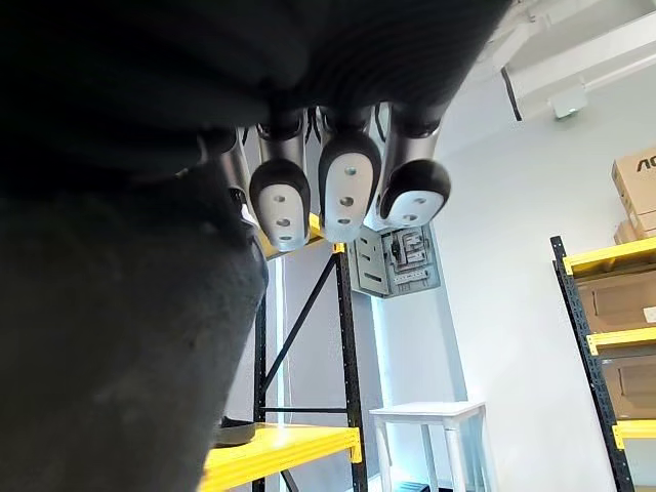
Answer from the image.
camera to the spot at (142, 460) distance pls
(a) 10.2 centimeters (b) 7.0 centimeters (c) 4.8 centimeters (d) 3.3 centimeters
b
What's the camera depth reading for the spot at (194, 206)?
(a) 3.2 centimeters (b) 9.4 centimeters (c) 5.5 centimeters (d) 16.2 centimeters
b
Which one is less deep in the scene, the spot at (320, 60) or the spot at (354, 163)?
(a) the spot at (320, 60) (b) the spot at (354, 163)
a
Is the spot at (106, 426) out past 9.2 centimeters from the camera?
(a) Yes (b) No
b
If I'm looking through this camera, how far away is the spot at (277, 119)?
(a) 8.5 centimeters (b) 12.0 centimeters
a
